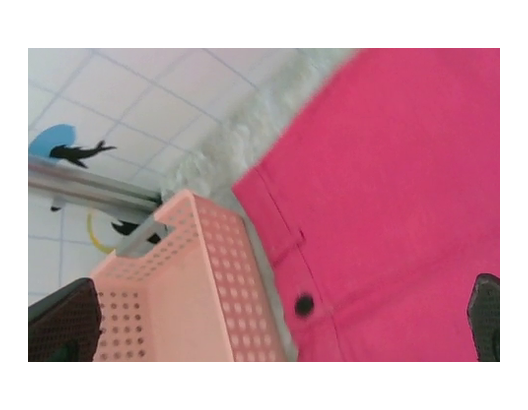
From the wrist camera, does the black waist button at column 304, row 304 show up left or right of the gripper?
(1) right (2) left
(1) right
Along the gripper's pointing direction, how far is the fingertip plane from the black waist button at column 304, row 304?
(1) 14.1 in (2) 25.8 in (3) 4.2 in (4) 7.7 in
(4) 7.7 in
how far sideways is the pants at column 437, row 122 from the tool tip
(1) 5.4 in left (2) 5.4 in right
(2) 5.4 in right
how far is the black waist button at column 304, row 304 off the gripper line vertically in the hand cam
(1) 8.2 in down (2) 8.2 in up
(1) 8.2 in down
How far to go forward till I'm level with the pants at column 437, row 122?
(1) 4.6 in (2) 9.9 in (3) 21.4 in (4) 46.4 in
(2) 9.9 in
